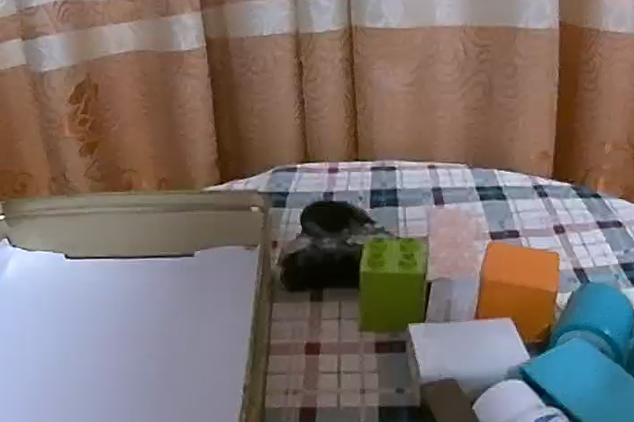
Pushing the orange cube at pixel (517, 290) away from the green block at pixel (393, 283): left or right, camera view? Right
If you scanned the image starting at its left edge, which would you reach last, the green block at pixel (393, 283) or the orange cube at pixel (517, 290)? The orange cube
